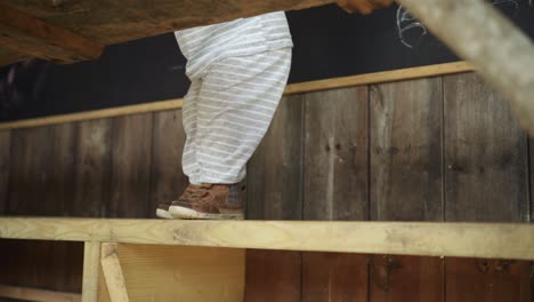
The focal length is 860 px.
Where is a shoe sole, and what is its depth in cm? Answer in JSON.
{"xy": [201, 215], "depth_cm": 160.8}
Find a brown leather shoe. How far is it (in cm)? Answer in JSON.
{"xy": [210, 203], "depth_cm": 162.4}
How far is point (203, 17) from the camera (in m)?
1.355
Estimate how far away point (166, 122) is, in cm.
229.3
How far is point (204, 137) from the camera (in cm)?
164.9
